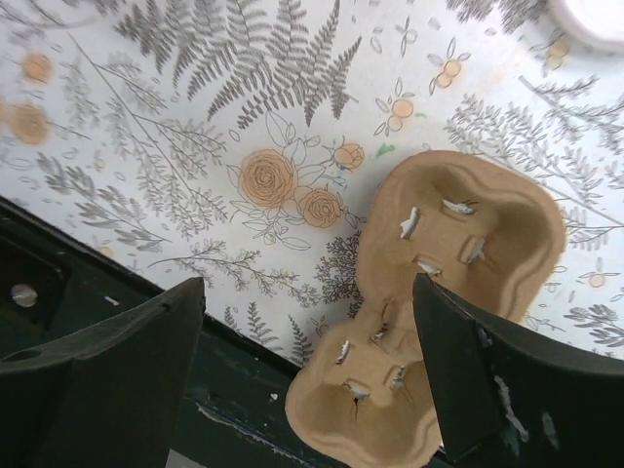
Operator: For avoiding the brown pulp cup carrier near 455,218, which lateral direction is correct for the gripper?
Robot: Left.
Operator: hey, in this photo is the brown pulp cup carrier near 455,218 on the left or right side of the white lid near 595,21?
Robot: Left.
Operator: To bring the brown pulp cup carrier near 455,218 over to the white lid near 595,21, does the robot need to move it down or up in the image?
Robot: Up.
